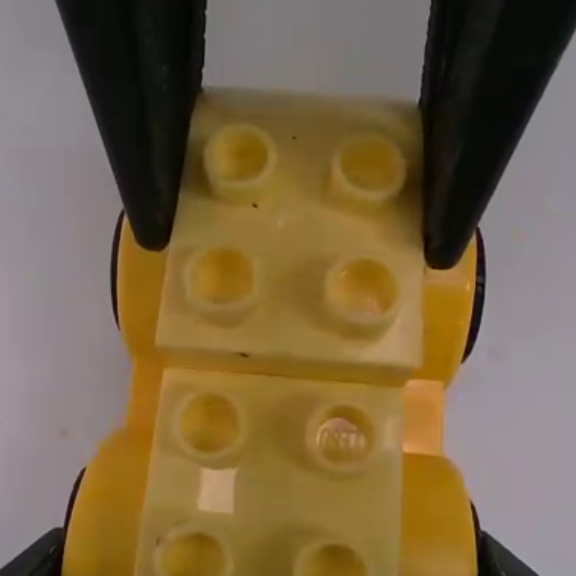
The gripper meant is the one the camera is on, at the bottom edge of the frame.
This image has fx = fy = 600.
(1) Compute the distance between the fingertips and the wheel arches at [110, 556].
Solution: About 29 millimetres.
